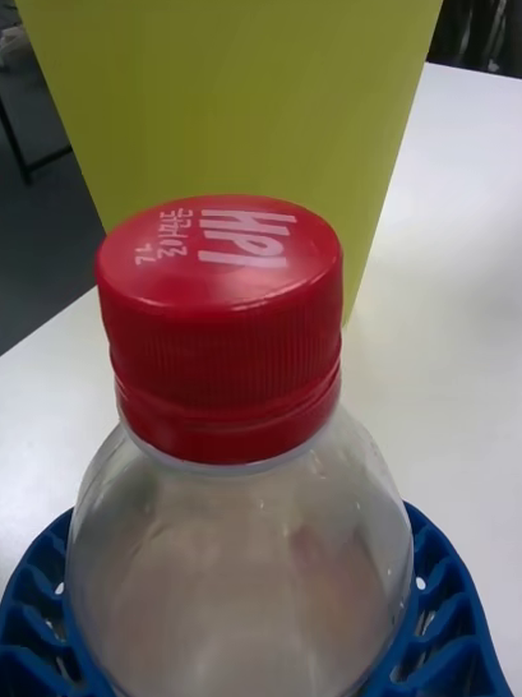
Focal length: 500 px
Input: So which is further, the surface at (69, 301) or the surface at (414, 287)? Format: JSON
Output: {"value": "surface at (69, 301)"}
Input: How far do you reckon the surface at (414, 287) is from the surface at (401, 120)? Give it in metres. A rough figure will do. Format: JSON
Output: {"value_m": 0.16}
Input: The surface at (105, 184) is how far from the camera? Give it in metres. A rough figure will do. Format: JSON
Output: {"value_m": 0.24}
